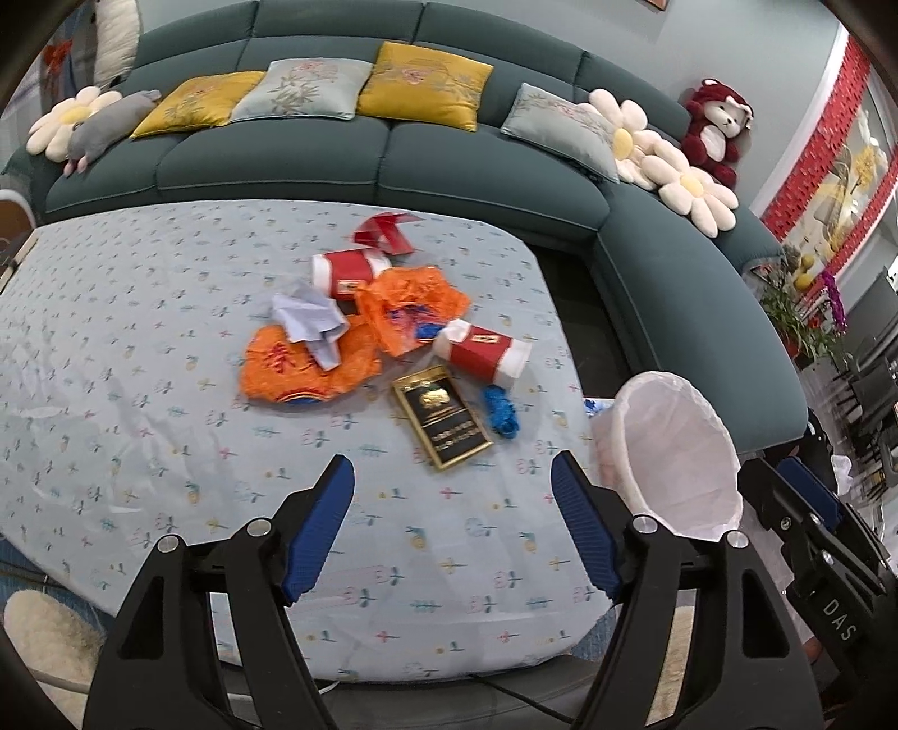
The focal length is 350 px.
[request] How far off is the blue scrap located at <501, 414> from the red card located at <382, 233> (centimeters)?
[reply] ~23.6cm
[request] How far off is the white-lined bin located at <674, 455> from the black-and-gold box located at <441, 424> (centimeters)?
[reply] ~39.9cm
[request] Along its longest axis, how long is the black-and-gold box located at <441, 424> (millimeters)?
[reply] ~93mm
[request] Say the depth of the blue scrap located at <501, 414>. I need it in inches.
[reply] ~12.0in
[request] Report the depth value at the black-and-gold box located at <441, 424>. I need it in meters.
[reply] ~0.301m
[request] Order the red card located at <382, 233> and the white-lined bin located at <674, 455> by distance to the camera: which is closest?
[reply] the red card
